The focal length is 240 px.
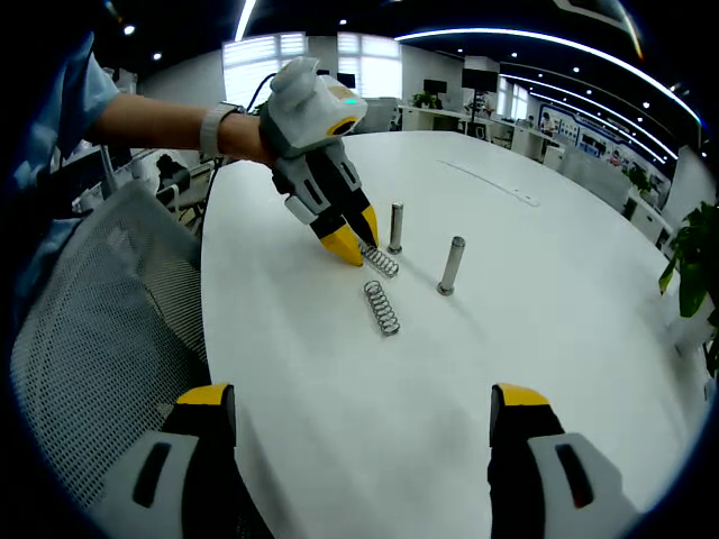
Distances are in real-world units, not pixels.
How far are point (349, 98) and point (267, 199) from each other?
29.2 centimetres

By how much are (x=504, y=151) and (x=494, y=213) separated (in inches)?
29.91

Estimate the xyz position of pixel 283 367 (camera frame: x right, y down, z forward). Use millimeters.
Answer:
(-63, 71, 168)

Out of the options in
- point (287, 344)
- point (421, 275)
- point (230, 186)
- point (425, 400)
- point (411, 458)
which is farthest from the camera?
point (230, 186)

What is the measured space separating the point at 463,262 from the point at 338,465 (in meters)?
0.235

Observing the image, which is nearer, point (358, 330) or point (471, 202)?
point (358, 330)

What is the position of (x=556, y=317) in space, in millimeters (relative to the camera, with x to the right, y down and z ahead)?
(207, 43, 190)

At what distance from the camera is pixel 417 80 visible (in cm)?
392.6

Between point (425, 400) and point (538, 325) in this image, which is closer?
point (425, 400)

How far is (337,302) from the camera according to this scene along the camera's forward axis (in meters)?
0.216

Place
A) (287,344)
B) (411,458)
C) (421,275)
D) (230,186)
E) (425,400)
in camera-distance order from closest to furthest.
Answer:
(411,458) → (425,400) → (287,344) → (421,275) → (230,186)

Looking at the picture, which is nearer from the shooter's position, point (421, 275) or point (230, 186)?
point (421, 275)

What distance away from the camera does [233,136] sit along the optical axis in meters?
0.168

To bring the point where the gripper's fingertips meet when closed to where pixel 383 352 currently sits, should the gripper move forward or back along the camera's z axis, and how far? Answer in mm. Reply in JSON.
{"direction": "forward", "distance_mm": 53}

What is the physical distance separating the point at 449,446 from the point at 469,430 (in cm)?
1.8

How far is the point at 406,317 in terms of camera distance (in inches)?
7.97

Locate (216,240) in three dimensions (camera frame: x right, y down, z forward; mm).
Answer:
(-220, -54, 301)

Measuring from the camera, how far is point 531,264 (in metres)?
0.252

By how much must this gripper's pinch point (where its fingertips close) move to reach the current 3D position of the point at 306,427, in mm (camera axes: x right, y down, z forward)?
(-43, 40, 9)

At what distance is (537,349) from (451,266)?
11.6 cm

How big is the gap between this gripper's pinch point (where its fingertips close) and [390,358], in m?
0.051

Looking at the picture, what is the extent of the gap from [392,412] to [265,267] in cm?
20.0

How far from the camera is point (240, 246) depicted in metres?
0.286

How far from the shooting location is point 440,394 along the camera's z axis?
0.491 ft

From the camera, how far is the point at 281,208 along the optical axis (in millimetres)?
360

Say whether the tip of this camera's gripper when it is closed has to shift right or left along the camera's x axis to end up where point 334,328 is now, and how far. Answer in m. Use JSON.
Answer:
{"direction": "left", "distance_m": 0.029}

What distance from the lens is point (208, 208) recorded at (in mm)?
393
